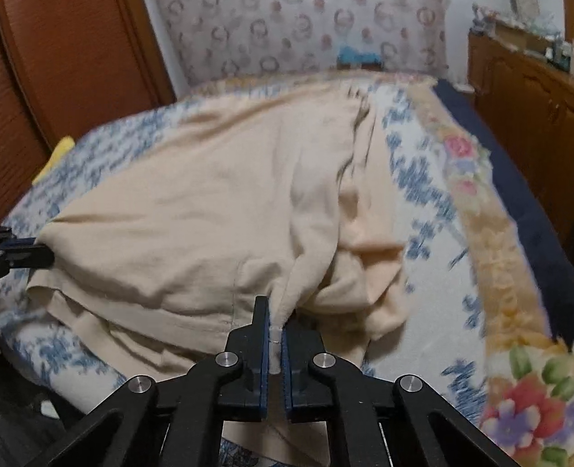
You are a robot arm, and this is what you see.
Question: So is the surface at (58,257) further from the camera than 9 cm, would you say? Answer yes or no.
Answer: Yes.

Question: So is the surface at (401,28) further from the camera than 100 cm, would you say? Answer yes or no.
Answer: Yes.

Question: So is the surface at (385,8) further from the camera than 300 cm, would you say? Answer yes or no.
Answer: No.

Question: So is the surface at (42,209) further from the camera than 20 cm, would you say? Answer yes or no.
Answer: Yes.

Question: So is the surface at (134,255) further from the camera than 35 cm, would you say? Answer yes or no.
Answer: No.

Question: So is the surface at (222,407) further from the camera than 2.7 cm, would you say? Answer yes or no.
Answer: Yes.

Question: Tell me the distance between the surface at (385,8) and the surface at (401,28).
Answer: About 18.7 cm.

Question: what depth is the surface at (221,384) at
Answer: About 6.8 cm.

